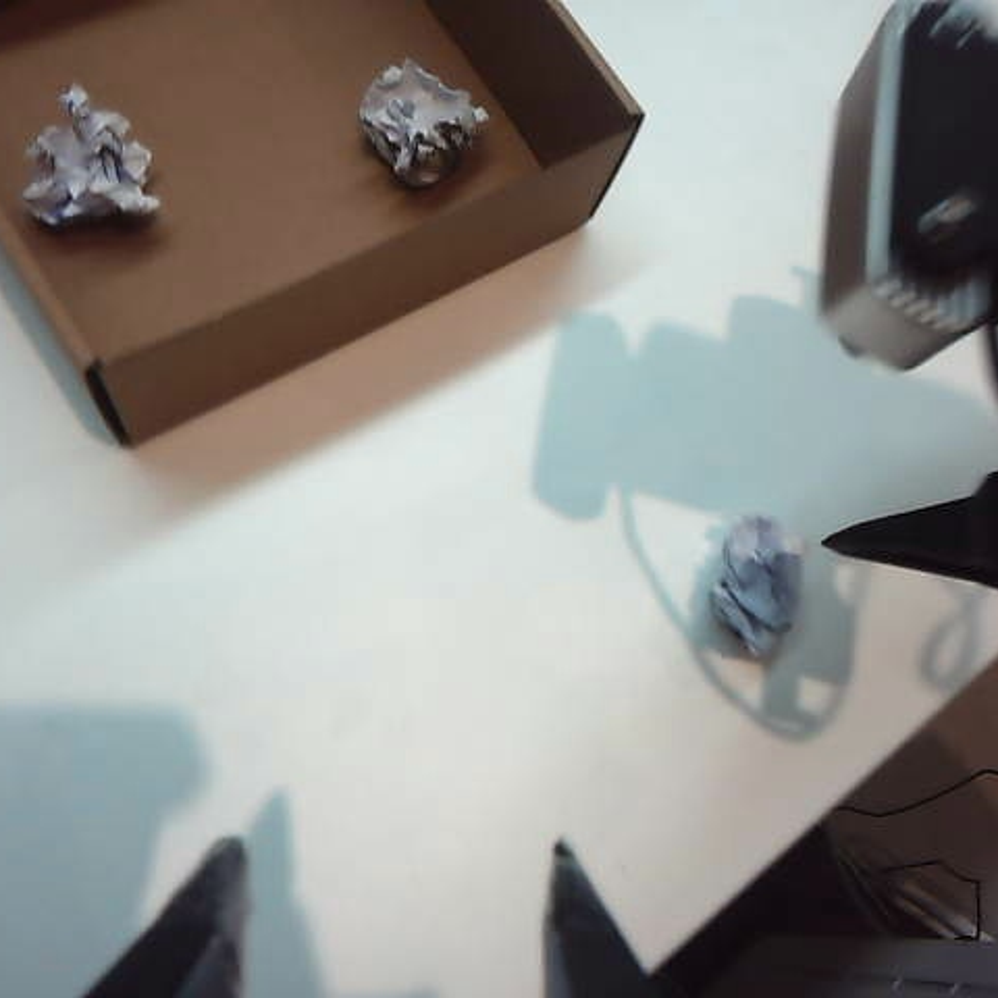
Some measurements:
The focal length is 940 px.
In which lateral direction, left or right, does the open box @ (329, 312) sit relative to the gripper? left
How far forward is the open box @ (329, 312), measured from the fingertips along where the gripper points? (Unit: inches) 9.6
